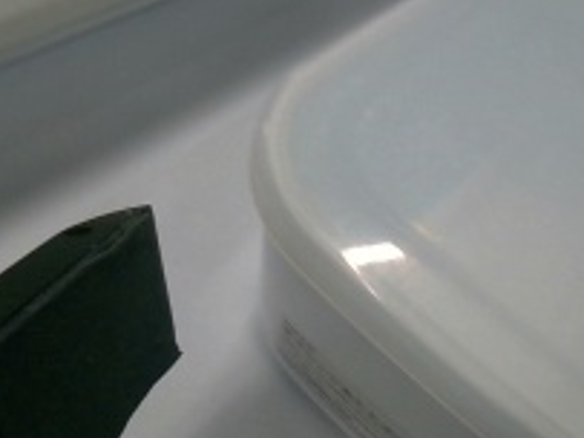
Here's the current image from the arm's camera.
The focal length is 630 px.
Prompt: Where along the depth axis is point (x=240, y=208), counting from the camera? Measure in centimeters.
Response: The depth is 17.2 centimeters.

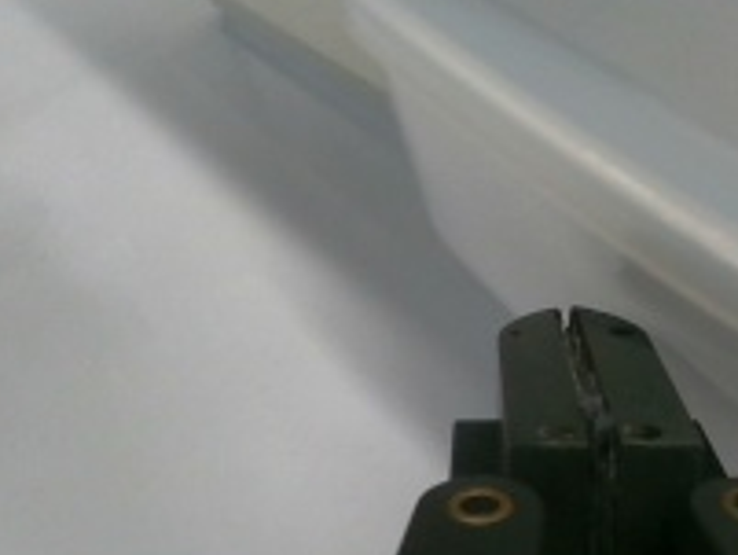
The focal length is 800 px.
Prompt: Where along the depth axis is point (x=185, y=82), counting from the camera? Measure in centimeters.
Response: The depth is 26.8 centimeters.

